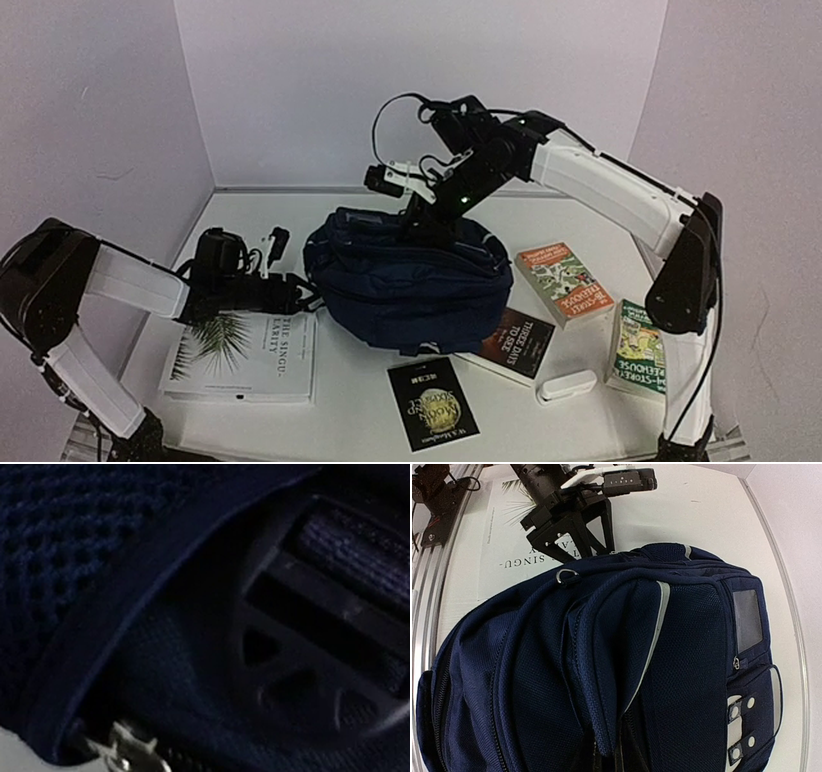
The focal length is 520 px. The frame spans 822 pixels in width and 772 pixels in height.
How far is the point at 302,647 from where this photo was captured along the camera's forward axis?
72mm

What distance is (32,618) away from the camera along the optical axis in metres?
0.074

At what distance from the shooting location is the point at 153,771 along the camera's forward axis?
3.08 inches

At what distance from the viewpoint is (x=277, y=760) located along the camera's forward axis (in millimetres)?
74

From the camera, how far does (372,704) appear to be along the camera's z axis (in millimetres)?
70

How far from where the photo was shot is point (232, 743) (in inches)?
2.96

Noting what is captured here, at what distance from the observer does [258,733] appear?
0.245 feet

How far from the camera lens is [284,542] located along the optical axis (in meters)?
0.074

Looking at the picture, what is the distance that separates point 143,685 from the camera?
7.8 centimetres
